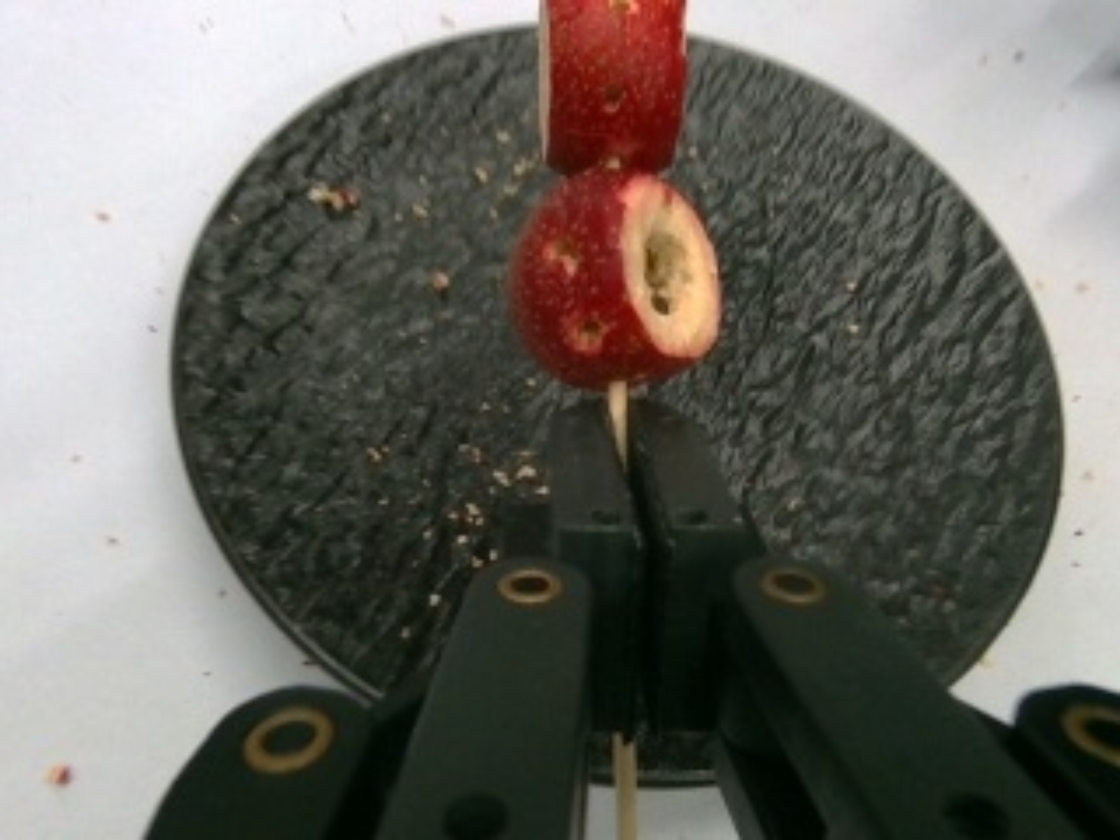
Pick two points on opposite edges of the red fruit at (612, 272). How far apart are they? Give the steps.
Real size ≈ 2.4 cm
Opposite edges: (602, 168), (623, 381)
Size in pixels = sqrt((623 - 602)^2 + (381 - 168)^2) = 214 px
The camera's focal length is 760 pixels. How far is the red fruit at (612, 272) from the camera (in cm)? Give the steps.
Depth = focal length * real size / size in pixels = 760 * 2.4 / 214 = 8.5 cm
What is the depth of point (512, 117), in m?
0.220
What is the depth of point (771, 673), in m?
0.061
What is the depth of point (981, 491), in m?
0.171
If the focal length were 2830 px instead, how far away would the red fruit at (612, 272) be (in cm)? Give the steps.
Depth = focal length * real size / size in pixels = 2830 * 2.4 / 214 = 31.7 cm
